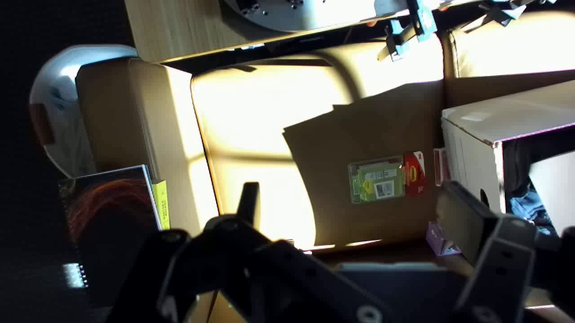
Could you tell me the width of the green-and-red package? Give it in inches. Answer in JSON. -> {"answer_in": 3.7}
Looking at this picture, how long is the green-and-red package? Give it in inches. Answer in JSON. -> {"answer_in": 6.8}
The couch seat near x=251, y=107 to the box near x=474, y=165, how far? Give it in inches. Answer in JSON. -> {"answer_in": 18.2}
Of the box and the green-and-red package, which lies nearer to the camera? Answer in JSON. -> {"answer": "box"}
